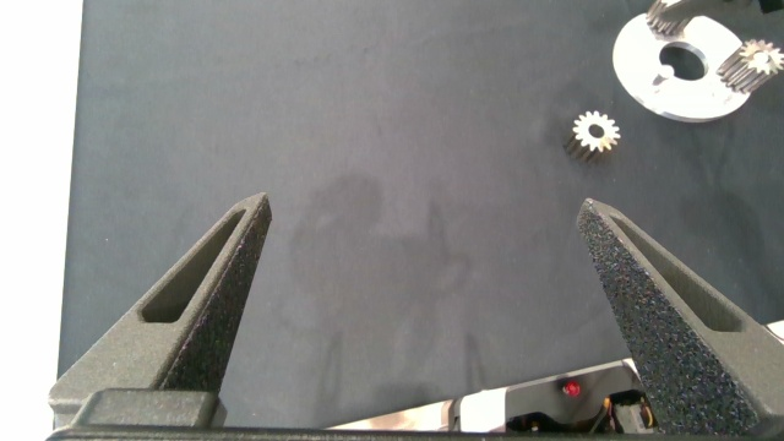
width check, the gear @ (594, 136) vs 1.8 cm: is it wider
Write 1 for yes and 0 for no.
1
